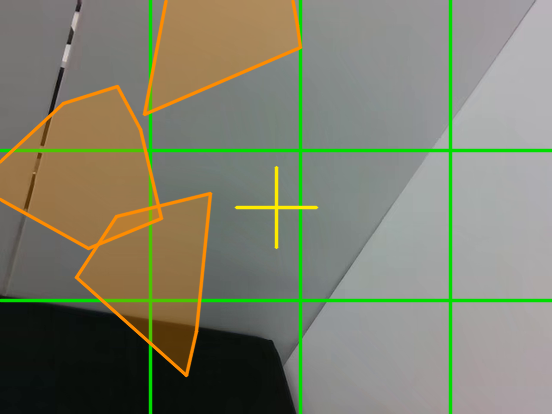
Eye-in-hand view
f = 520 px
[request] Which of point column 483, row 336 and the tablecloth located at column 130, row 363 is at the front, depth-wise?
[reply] point column 483, row 336
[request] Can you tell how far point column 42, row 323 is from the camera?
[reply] roughly 57.8 cm
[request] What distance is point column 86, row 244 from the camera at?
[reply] roughly 57.2 cm
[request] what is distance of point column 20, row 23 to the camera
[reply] roughly 43.0 cm
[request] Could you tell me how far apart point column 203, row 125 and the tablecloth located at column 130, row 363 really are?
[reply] roughly 28.2 cm
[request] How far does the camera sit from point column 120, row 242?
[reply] roughly 58.0 cm
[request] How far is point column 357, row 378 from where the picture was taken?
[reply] roughly 61.6 cm
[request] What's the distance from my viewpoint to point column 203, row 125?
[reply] roughly 51.7 cm
